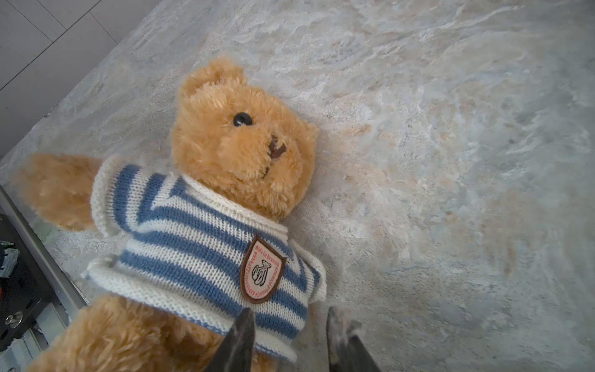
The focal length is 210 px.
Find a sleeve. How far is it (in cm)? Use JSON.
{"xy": [129, 189], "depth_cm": 13.9}
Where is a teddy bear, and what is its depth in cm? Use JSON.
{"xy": [209, 259], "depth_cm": 12.5}
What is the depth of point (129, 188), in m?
0.139
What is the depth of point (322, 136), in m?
0.250
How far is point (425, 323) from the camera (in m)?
0.164
